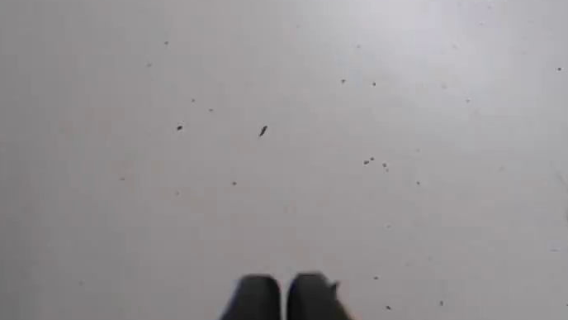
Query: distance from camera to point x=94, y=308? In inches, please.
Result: 9.4 inches
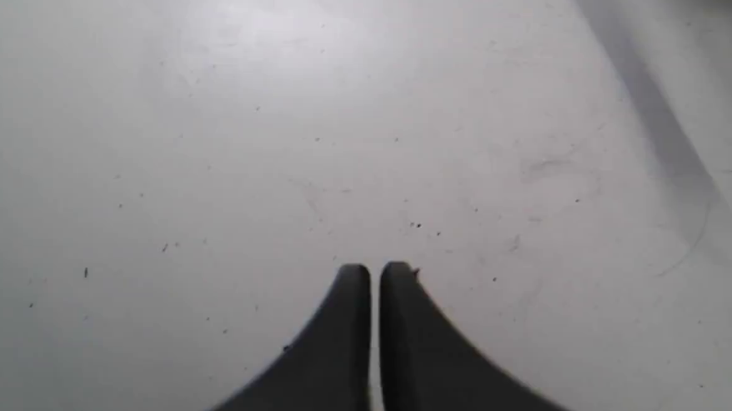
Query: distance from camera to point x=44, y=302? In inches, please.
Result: 11.0 inches
